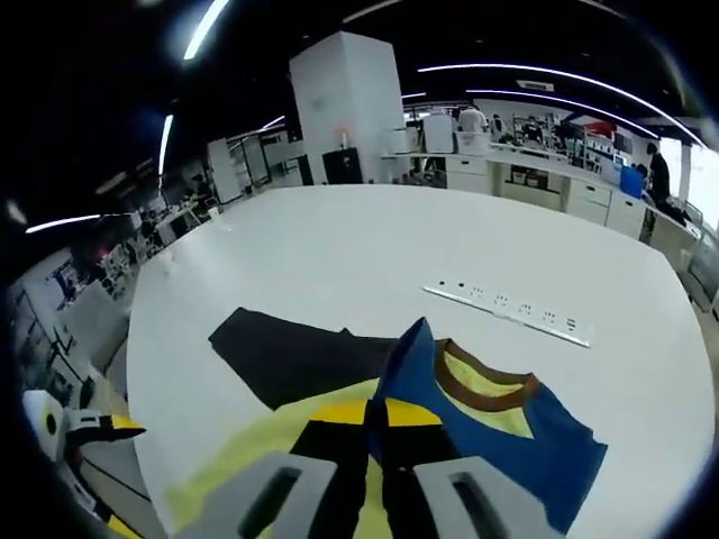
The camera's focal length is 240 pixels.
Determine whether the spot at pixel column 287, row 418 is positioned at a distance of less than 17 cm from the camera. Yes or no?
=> No.
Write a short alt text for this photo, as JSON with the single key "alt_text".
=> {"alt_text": "Wide-angle view from a gripper above a white table with clothing on it, in a large indoor workspace with a dark ceiling and strip lights"}
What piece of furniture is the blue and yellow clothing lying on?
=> A white table
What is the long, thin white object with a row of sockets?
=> A power strip
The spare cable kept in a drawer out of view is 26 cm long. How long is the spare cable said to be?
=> 26 cm
